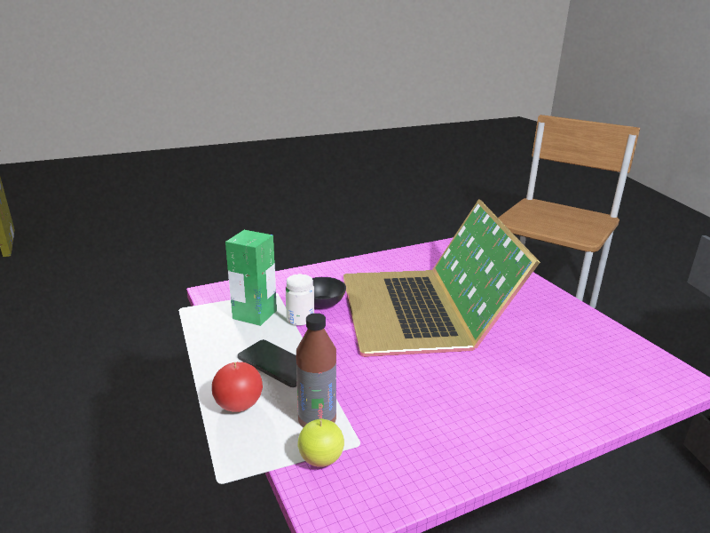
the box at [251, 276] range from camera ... 45 inches.
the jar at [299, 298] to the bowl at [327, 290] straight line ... 6 inches.
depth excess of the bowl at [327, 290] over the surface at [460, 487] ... 20 inches.
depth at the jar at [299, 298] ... 46 inches.
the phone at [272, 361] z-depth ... 42 inches.
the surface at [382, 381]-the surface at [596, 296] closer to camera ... The surface at [382, 381].
